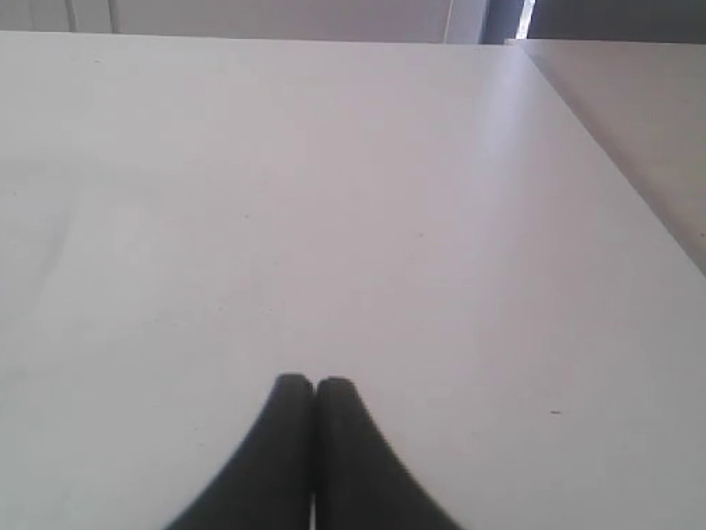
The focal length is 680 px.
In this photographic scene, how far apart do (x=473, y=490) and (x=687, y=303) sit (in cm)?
18.8

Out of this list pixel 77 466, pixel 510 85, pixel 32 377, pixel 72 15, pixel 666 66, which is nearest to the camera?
pixel 77 466

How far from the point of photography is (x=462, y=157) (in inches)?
20.46

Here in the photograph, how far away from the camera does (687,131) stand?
0.609 meters

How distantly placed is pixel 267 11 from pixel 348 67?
10.01 inches

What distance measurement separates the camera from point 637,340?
371 mm

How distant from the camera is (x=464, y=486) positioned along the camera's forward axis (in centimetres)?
29.2

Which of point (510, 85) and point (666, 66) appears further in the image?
point (666, 66)

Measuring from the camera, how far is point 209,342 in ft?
1.145

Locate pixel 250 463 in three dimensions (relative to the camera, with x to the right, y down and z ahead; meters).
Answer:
(-0.013, 0.025, 0.087)

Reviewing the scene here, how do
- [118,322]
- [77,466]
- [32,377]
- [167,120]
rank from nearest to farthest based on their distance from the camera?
1. [77,466]
2. [32,377]
3. [118,322]
4. [167,120]

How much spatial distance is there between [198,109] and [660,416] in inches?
16.05

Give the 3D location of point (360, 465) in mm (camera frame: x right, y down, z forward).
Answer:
(1, 24, 85)

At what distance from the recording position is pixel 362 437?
9.3 centimetres

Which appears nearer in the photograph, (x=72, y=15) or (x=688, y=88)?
(x=688, y=88)

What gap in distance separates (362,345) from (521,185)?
0.667 ft

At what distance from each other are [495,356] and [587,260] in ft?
0.363

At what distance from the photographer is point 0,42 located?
65.2cm

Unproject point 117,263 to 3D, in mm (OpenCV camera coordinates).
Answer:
(-138, -1, 395)

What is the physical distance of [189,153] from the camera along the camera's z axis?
1.646 ft

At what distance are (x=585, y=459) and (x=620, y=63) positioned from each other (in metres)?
0.545

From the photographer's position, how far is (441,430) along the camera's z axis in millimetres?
315

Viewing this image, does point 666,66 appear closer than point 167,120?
No
